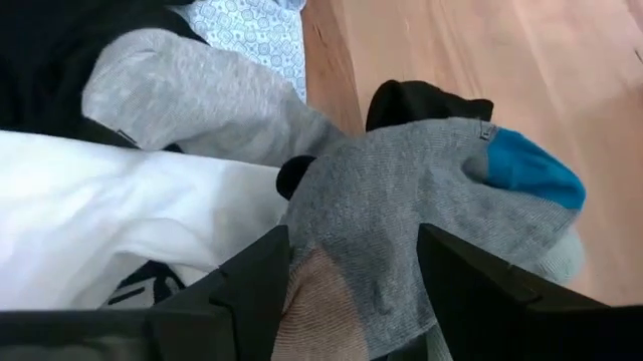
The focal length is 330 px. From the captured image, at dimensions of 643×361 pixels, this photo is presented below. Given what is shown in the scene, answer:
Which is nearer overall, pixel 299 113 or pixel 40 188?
pixel 40 188

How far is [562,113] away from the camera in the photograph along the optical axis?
0.732 ft

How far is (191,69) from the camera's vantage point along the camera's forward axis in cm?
14.4

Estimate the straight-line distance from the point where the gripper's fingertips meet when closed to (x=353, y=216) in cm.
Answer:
1.7

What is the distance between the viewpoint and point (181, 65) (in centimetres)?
14.1

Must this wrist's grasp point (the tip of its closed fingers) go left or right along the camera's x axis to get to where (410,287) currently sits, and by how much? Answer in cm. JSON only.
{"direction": "right", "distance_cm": 2.0}

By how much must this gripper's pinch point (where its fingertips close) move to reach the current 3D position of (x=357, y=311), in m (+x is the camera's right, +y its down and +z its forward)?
(0.000, 0.028, 0.006)

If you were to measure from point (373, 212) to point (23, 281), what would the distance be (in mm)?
125

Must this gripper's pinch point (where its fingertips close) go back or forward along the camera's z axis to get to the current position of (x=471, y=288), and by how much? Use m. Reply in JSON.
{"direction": "back", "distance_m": 0.036}

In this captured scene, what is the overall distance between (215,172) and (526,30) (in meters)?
0.255

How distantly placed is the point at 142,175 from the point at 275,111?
0.071 meters

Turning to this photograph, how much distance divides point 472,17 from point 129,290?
0.946ft

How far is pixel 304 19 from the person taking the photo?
0.254m

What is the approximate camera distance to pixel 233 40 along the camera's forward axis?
7.62 inches

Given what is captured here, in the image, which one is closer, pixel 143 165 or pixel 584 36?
pixel 143 165

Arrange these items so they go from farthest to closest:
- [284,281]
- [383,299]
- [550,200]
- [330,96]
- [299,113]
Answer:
[330,96] > [299,113] > [550,200] > [383,299] > [284,281]

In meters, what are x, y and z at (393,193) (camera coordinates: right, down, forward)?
(0.027, 0.005, 0.134)

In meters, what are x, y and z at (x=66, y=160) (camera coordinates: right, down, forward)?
(-0.100, -0.008, 0.124)

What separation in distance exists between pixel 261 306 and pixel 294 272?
4.3 cm

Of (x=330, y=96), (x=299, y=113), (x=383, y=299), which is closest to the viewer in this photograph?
(x=383, y=299)

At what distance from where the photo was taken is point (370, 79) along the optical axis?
0.769 ft

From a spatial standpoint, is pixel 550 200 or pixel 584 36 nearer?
pixel 550 200

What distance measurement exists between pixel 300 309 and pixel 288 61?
16.0 cm

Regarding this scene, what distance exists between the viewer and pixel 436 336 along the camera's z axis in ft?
0.405

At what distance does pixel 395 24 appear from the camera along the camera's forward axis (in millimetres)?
252

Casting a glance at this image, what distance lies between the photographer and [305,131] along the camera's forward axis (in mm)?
187

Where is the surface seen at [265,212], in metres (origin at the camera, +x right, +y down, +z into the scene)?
(-0.030, 0.015, 0.156)
